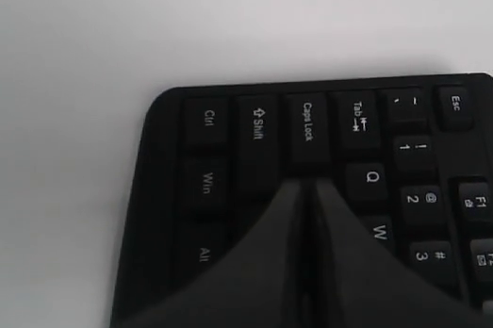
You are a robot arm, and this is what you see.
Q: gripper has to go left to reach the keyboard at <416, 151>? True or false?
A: false
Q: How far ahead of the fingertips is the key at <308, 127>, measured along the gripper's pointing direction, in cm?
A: 5.9 cm
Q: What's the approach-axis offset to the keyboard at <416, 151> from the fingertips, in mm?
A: 53 mm
